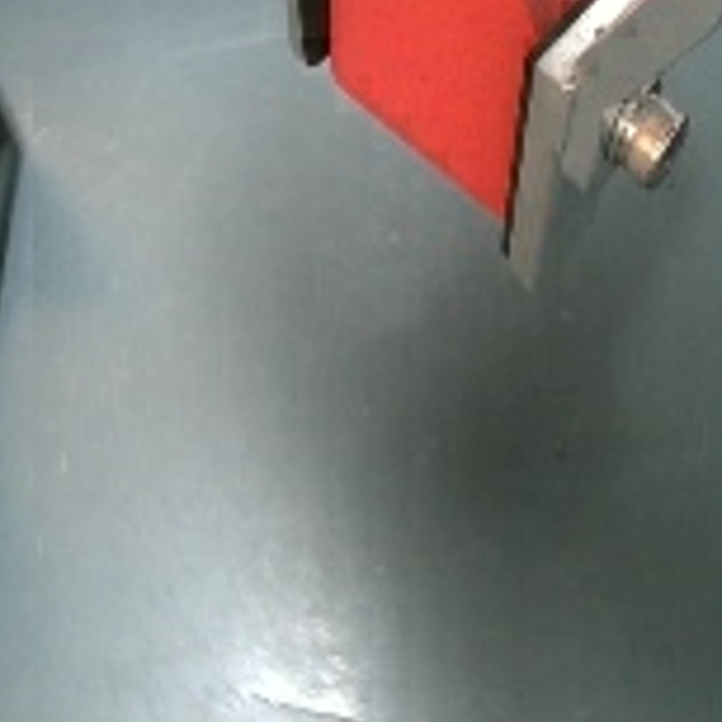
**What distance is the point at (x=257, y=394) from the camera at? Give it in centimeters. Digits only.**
20.1

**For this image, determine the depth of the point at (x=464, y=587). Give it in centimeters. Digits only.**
17.5

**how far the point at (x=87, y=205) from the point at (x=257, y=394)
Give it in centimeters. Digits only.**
7.9

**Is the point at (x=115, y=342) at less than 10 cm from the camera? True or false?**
False.

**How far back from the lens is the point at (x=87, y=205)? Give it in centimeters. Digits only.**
23.3

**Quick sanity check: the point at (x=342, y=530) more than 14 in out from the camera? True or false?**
False.

